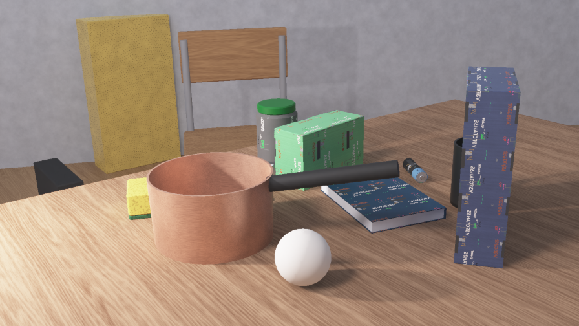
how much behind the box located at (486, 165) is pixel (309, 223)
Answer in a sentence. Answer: That's about 6.8 in.
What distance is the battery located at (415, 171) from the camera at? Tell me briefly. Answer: 41.1 in, roughly.
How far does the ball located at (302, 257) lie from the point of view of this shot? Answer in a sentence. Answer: It's about 27.6 in away.
